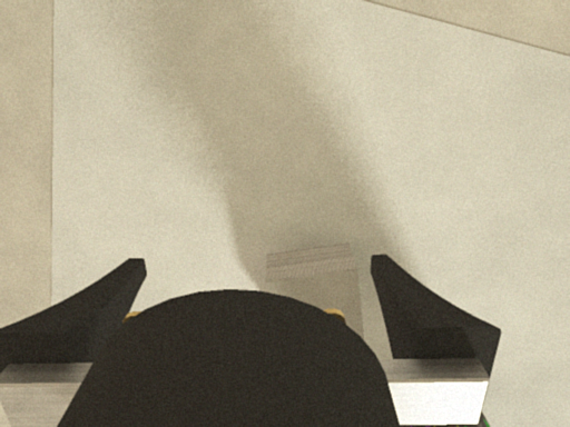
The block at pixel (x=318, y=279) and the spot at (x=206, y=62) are 96mm apart.
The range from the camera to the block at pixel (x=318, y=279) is 170mm.
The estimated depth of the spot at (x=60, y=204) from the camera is 179mm.
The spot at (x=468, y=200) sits 182mm from the camera.
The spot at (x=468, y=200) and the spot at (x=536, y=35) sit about 68mm from each other.
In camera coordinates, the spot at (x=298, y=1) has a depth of 149mm.
